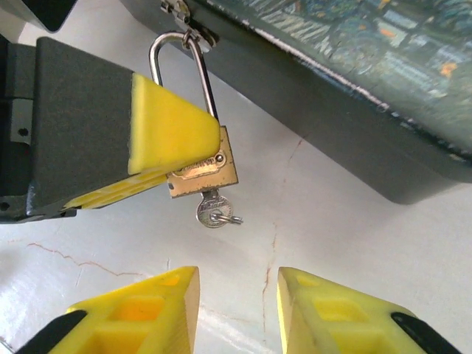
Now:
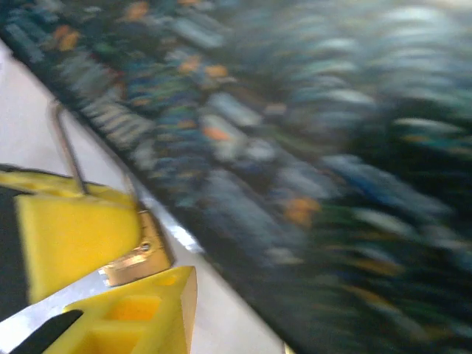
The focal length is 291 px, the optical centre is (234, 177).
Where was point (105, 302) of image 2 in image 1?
on the gripper
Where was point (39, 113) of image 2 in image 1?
hidden
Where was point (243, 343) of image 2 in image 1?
[234, 271]
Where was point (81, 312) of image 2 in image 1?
on the gripper
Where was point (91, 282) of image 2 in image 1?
[83, 220]
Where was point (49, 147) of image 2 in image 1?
hidden
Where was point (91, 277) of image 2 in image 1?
[84, 215]
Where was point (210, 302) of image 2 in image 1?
[209, 238]
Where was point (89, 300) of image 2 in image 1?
on the gripper
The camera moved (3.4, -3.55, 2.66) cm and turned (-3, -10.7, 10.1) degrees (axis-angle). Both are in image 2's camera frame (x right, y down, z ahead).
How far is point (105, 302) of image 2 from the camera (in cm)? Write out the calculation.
In image 1: it moves with the camera, so can't triangulate
Depth ~ 6.7 cm
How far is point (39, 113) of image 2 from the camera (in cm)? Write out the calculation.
In image 1: hidden, so can't triangulate
Depth ~ 23.8 cm
